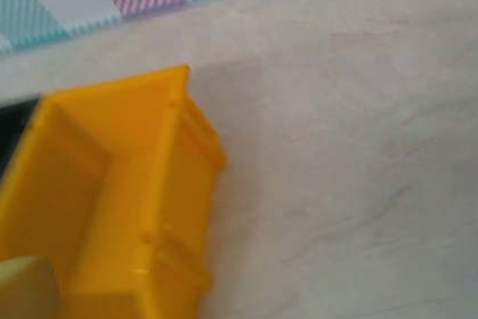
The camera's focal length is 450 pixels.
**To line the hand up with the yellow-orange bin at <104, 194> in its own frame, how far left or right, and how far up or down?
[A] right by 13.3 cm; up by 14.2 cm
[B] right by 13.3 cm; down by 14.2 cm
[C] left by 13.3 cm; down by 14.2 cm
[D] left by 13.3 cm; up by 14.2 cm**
C

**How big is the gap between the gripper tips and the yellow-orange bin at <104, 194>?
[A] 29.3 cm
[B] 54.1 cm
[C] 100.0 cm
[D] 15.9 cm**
A

